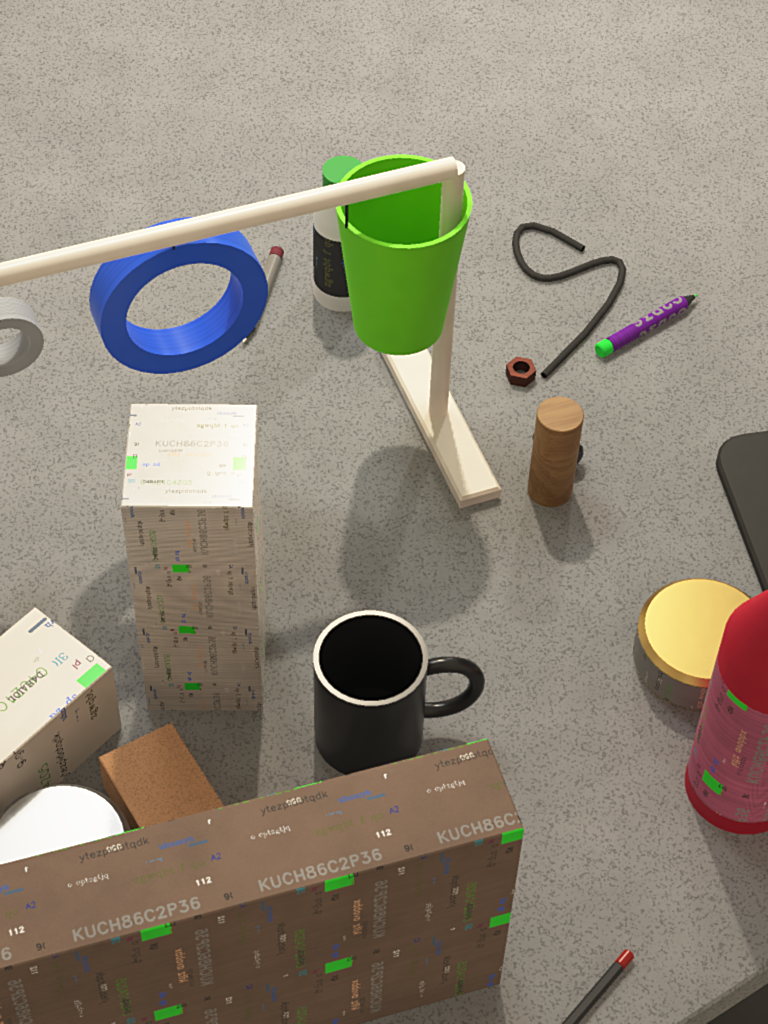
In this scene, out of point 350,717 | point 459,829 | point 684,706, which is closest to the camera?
point 459,829

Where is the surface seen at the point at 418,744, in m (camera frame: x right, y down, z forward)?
(0.021, 0.144, 1.205)

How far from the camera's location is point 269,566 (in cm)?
130.1

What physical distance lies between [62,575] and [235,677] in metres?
0.16

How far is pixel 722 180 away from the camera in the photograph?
1549 mm

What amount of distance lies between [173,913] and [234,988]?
0.09 meters

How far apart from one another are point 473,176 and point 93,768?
601 millimetres

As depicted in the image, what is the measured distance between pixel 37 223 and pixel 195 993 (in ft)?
2.31

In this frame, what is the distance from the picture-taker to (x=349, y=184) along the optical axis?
1177mm

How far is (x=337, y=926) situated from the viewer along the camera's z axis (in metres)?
1.00

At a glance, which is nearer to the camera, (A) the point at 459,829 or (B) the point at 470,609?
(A) the point at 459,829

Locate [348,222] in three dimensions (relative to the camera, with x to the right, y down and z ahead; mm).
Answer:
(-22, -179, 1206)

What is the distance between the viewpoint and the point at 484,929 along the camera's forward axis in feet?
3.46

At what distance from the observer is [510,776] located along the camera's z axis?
120.4 centimetres

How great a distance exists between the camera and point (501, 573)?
130.1 cm

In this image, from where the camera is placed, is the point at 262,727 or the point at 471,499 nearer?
the point at 262,727

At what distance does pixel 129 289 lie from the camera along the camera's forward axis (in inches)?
46.33
